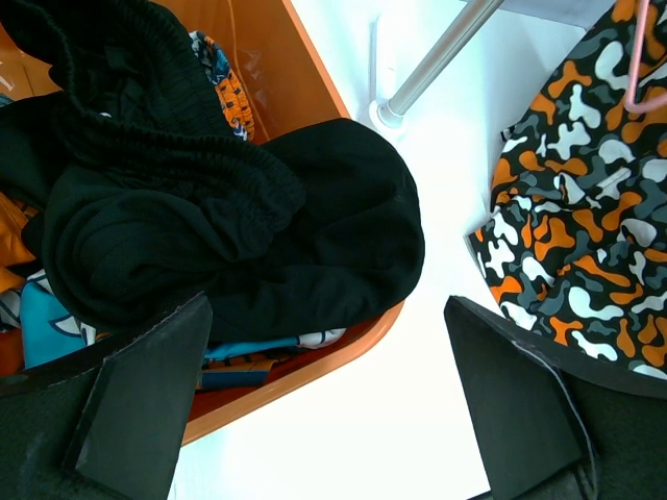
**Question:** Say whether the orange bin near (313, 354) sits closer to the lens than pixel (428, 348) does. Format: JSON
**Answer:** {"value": true}

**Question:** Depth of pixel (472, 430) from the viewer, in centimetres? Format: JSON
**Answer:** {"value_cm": 41.5}

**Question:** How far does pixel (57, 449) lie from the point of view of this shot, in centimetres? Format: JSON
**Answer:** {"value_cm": 6.7}

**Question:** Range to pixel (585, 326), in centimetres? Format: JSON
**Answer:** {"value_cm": 50.7}

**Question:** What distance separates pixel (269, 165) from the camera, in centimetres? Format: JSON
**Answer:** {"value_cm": 26.2}

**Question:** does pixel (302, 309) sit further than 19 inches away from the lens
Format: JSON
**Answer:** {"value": false}

